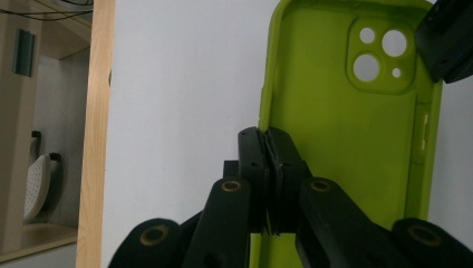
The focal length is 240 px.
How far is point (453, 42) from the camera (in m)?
0.076
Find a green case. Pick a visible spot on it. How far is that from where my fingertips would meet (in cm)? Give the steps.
Where the fingertips would meet: pixel (257, 149), depth ≈ 11.4 cm
Green case: pixel (355, 109), depth ≈ 9.6 cm
Forward = object depth - fingertip depth = 9.6 - 11.4 = -1.8 cm
Right of the fingertips ≈ 3.8 cm
Down from the fingertips ≈ -1.7 cm
Straight-line distance = √(forward² + right² + down²) = √((-1.8)² + 3.8² + (-1.7)²) = 4.5 cm
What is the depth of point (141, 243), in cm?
5.2
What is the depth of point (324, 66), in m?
0.096
